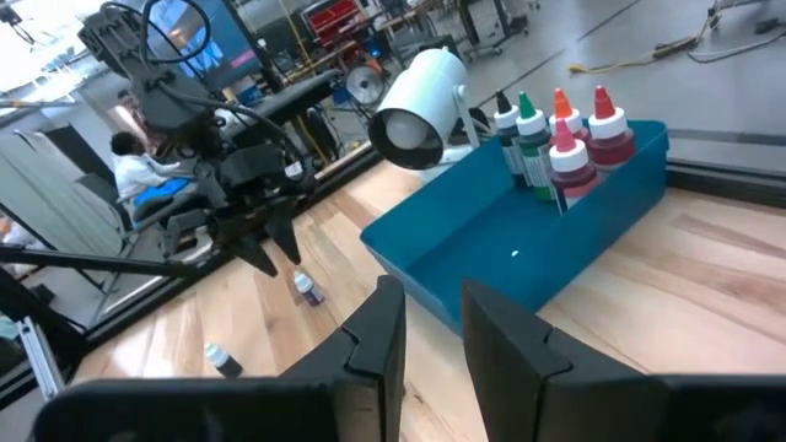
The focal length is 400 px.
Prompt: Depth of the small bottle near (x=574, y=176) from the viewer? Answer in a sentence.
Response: I'd estimate 31.4 cm.

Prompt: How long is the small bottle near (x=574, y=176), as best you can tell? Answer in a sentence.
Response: My estimate is 6.5 cm.

